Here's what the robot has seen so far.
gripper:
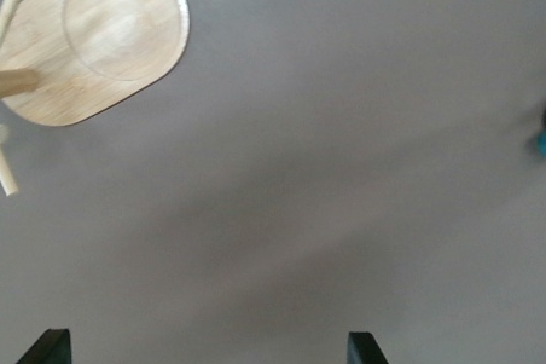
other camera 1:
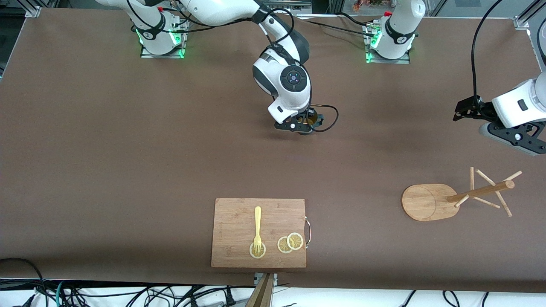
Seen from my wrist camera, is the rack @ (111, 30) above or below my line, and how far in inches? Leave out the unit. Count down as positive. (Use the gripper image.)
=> -6.6
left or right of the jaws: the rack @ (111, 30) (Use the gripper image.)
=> left
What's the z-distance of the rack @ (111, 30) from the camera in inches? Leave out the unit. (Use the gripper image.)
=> 18.4
